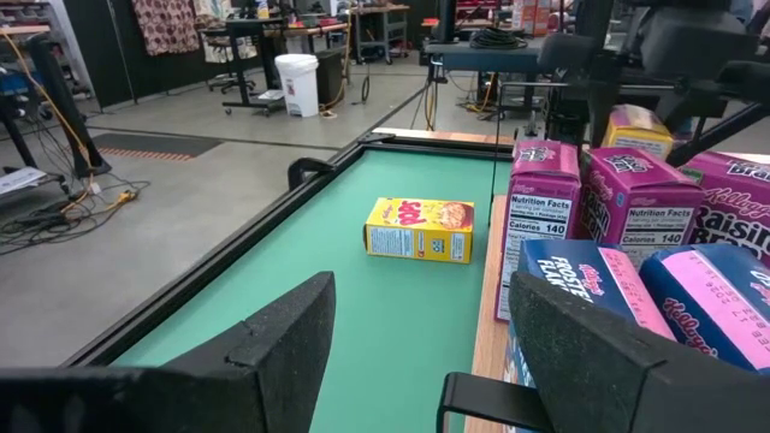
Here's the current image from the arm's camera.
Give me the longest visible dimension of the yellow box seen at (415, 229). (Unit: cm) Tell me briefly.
around 11.9 cm
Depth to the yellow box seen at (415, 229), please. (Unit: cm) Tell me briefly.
Approximately 43.1 cm.
